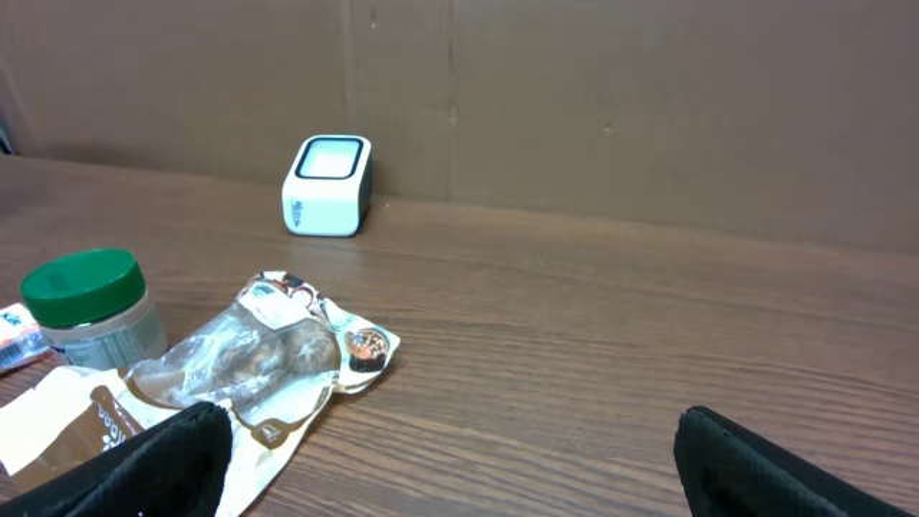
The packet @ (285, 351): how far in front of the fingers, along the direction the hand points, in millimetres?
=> 198 mm
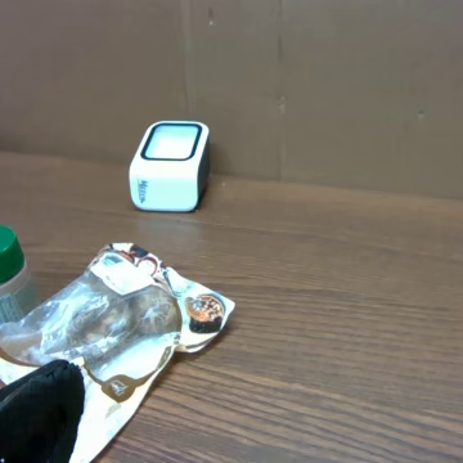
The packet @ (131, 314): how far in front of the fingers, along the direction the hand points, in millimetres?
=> 198 mm
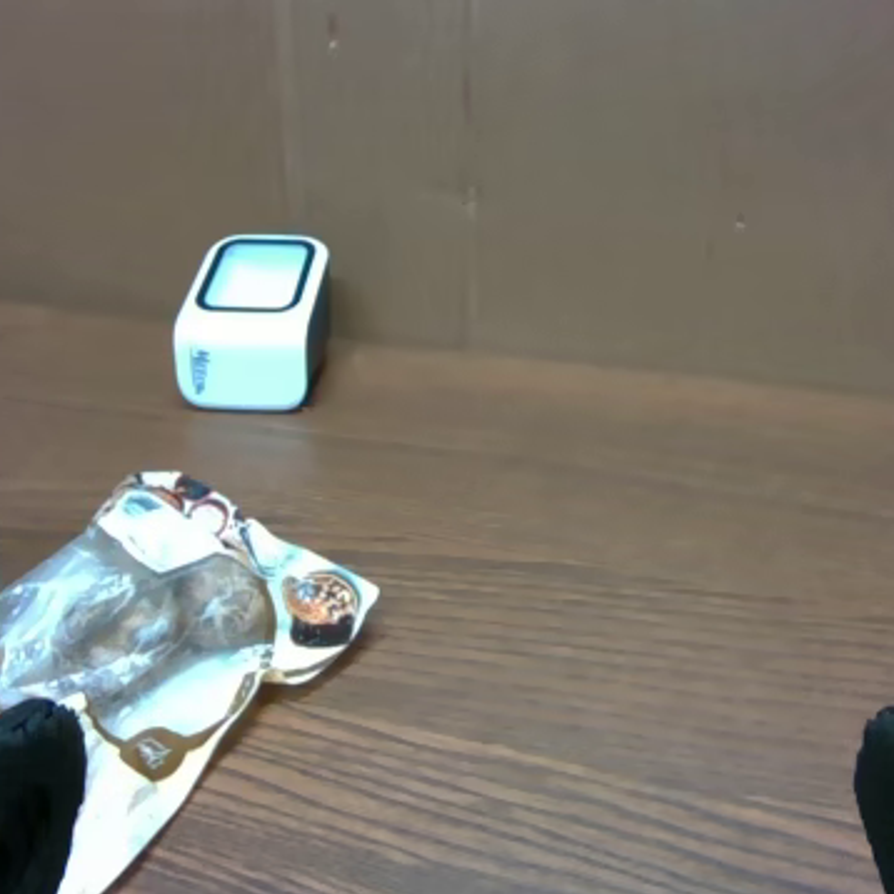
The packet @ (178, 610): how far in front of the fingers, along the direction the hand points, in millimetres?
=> 194 mm
